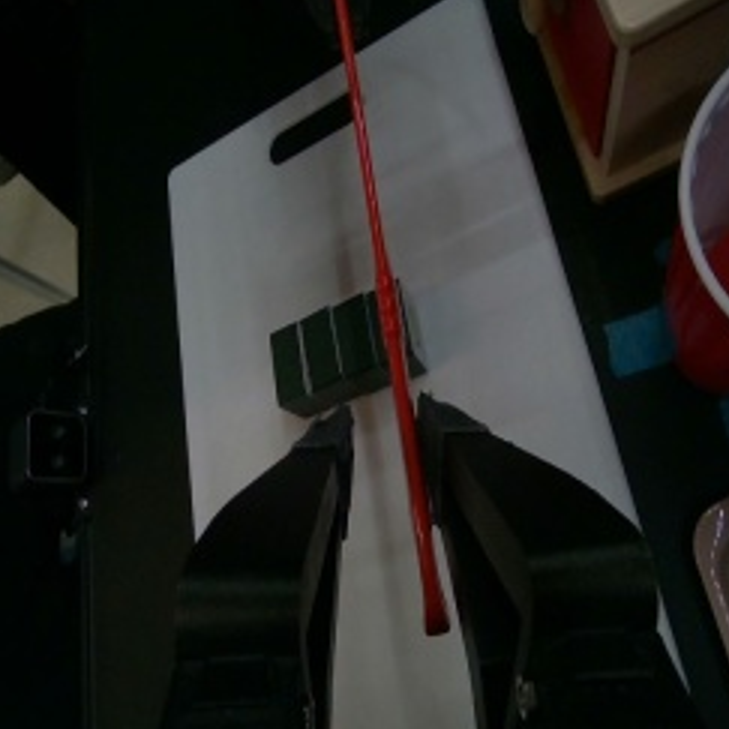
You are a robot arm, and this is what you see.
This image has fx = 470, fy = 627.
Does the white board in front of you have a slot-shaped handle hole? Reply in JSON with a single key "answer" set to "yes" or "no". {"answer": "yes"}
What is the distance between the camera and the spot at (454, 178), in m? 0.336
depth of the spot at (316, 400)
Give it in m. 0.311
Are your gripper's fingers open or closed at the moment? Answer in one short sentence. The gripper is open, with a gap between its fingers.
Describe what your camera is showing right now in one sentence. A dark gripper is over a white cutting board with a row of dark green blocks on it, while a long thin red stick crosses the view and a red container and a wooden object sit off to the right.
